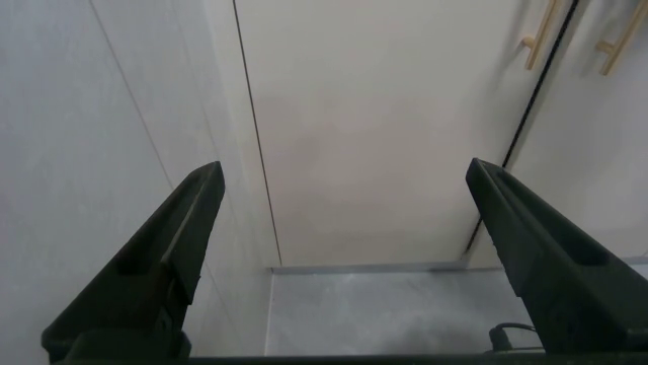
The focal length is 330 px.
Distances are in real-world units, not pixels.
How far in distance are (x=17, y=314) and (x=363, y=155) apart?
17.35 inches

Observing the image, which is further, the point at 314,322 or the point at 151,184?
the point at 314,322

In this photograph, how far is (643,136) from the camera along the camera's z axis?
50.4 centimetres

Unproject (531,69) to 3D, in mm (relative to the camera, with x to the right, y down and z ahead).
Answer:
(263, -149, 411)

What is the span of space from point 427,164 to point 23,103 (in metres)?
0.494

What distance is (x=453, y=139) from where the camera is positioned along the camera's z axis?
49.9 cm

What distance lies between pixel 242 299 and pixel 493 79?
0.477m

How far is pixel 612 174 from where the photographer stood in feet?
1.830

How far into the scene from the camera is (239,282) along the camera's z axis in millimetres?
485

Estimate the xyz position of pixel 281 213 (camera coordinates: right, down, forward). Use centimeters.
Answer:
(-7.4, 4.8, 60.1)

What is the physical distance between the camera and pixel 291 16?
0.375m

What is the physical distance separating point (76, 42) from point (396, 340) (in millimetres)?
734

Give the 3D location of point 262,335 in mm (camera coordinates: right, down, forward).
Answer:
(-121, 298, 663)

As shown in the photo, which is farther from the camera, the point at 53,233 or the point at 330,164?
the point at 330,164

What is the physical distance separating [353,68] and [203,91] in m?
0.188

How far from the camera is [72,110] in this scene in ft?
0.530

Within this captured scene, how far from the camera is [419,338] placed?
28.03 inches

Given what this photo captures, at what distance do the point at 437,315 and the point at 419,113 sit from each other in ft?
1.659

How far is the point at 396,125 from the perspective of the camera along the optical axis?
1.571 feet

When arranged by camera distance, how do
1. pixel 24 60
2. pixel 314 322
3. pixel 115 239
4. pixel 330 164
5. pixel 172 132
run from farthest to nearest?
pixel 314 322
pixel 330 164
pixel 172 132
pixel 115 239
pixel 24 60

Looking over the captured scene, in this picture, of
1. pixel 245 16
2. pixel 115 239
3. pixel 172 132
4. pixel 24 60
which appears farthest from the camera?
pixel 245 16

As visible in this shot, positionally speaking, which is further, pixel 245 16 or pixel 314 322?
pixel 314 322

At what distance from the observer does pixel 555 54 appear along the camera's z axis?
1.358 feet
